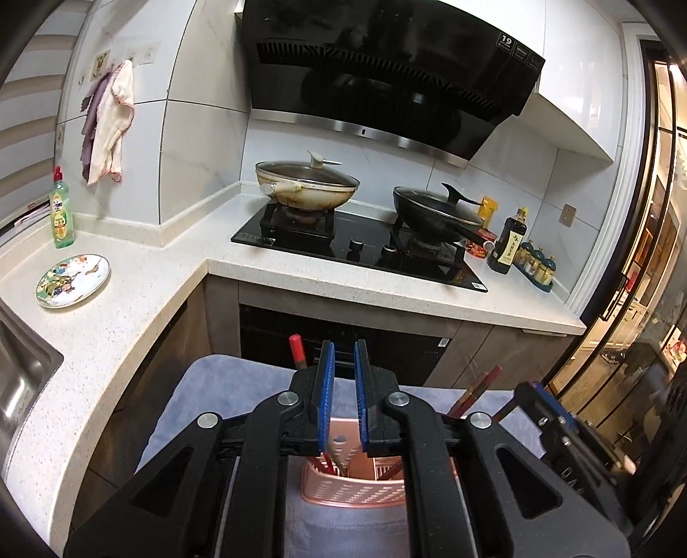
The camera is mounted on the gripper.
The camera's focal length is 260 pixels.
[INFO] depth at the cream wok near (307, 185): 63.7 centimeters
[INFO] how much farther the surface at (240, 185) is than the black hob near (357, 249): 29.6 centimeters
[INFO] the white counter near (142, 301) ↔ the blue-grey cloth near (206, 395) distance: 21.1 centimeters
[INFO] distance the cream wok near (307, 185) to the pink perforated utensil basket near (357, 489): 63.4 centimeters
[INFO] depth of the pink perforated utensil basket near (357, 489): 19.3 centimeters
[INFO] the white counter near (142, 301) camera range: 37.6 centimeters
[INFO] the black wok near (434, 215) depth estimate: 71.0 centimeters
